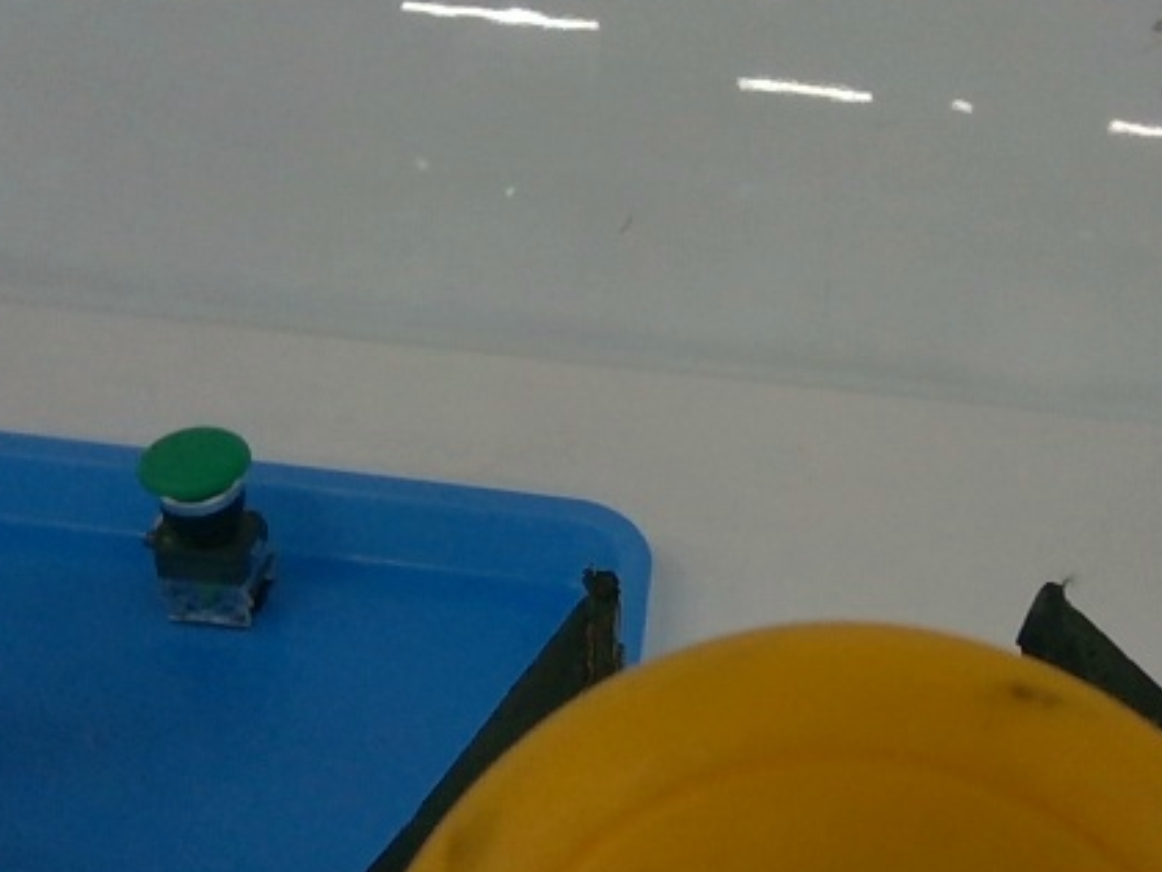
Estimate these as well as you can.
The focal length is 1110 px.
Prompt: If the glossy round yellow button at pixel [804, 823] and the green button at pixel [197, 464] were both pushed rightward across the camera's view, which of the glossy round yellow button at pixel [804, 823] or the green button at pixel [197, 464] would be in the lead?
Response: The glossy round yellow button

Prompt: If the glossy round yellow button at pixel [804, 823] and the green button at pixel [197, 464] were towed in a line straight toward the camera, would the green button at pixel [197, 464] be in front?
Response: No

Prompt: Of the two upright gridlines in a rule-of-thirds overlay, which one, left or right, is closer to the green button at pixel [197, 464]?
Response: Left

